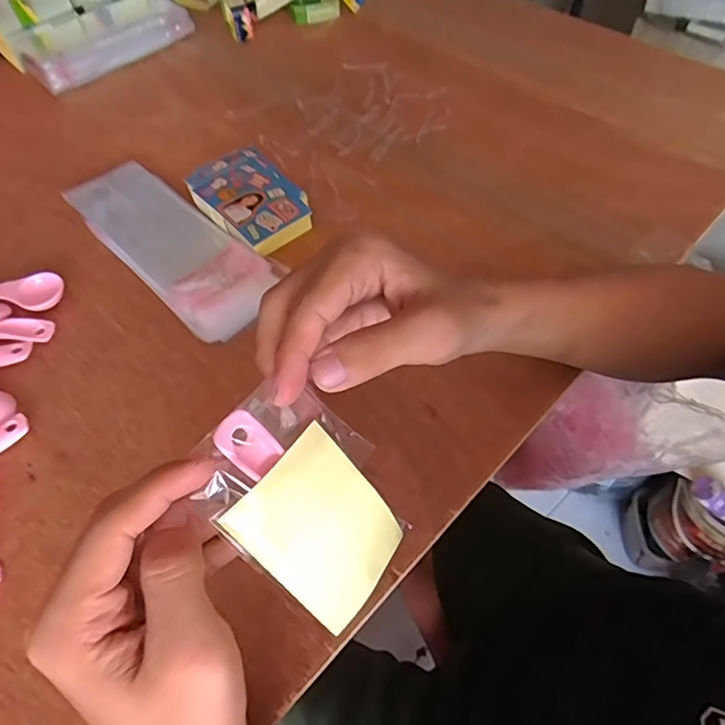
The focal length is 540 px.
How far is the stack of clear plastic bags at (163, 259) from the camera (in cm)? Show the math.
Edges: (72, 188), (253, 320)
Real size ≈ 19.0 cm
Size in the image = √((253 - 72)² + (320 - 188)²) = 224 px
Distance from the camera = focal length · real size / size in the image = 540 · 19.0 / 224 = 45.8 cm
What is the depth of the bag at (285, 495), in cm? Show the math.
Edges: (210, 432), (379, 581)
Real size ≈ 10.4 cm
Size in the image = √((379 - 210)² + (581 - 432)²) = 225 px
Distance from the camera = focal length · real size / size in the image = 540 · 10.4 / 225 = 25.0 cm
